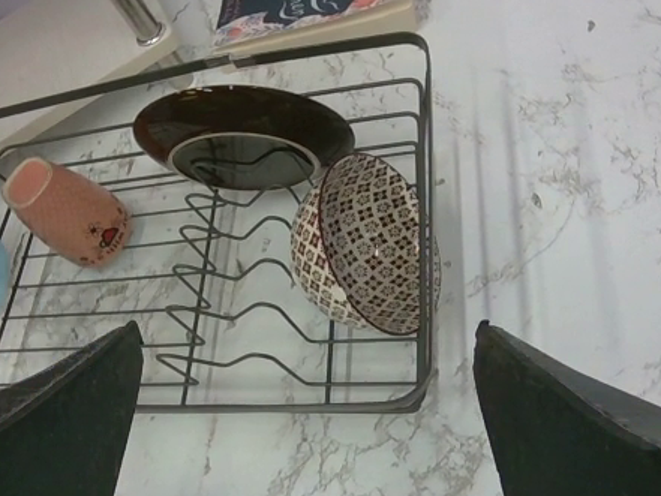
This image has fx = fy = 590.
If this image were displayed mirrored, would the pink mug at (68, 212) show up on the right or left half?
right

If the image were rotated a full 360 degrees, which side would the pink mug at (68, 212) be on, left or right?
left

